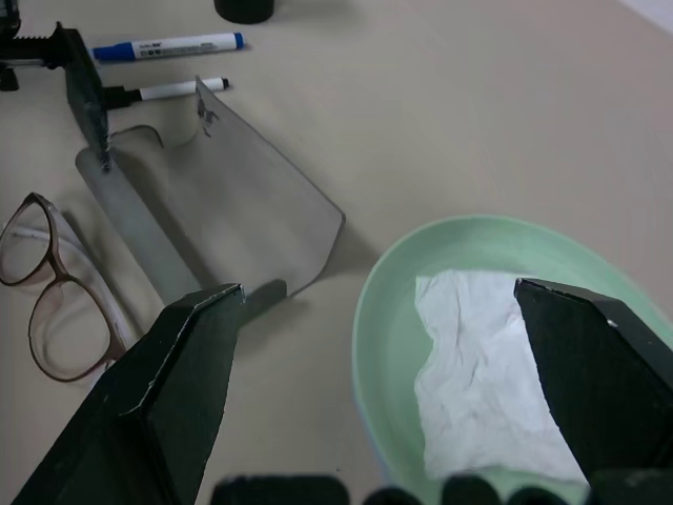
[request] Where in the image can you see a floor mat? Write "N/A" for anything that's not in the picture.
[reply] N/A
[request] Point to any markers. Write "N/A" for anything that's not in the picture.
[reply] [170, 47]
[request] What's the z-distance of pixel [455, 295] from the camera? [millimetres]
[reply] About 253 mm
